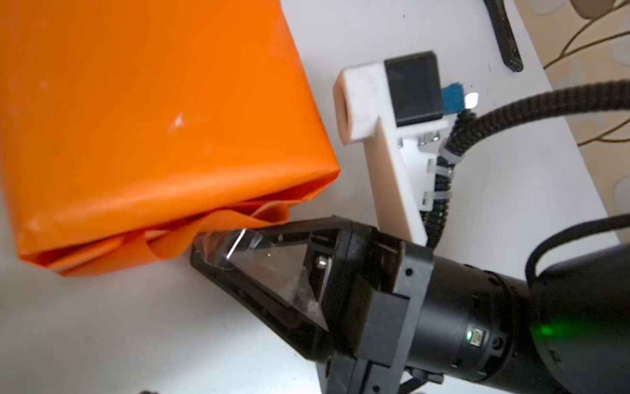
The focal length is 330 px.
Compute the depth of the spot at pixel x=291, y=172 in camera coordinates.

14.9 centimeters.

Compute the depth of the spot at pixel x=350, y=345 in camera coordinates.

12.9 centimeters.

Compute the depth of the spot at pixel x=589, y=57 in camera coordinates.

59.2 centimeters.

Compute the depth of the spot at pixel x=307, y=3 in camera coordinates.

31.4 centimeters.

